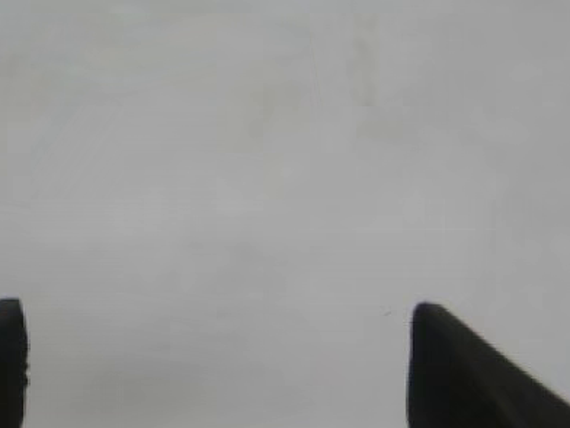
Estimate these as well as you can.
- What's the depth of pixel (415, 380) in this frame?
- Approximately 4.7 in
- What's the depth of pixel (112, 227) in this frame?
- Approximately 15.1 in
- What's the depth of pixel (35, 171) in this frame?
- Approximately 15.8 in
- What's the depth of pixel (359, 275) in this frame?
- Approximately 14.7 in
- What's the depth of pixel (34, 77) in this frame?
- Approximately 17.4 in
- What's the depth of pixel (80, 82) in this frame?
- Approximately 17.4 in
